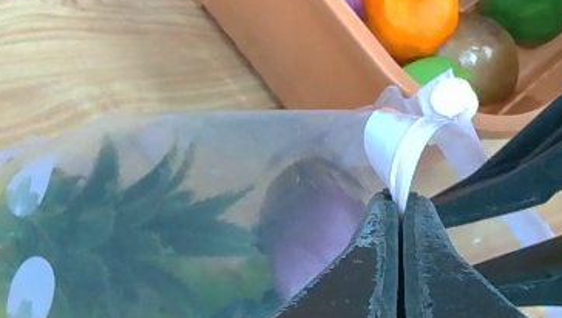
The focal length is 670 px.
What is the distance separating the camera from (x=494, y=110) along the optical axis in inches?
18.43

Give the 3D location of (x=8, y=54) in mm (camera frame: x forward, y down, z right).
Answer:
(441, -64, -163)

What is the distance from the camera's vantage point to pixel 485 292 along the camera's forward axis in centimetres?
9.0

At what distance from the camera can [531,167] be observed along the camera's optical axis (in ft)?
0.55

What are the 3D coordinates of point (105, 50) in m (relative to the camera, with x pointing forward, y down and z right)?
(0.457, -0.071, -0.110)

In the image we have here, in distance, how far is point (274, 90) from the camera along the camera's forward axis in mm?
451

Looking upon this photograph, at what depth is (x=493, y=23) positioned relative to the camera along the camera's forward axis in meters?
0.47

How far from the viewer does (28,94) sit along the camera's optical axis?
0.44 metres

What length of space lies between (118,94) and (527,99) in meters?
0.27

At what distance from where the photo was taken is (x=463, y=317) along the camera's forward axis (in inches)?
3.20

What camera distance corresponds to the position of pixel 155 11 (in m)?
0.47

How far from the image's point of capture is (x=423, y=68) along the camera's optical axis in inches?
17.18

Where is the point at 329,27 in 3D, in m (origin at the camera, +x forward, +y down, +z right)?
(0.319, -0.063, 0.024)
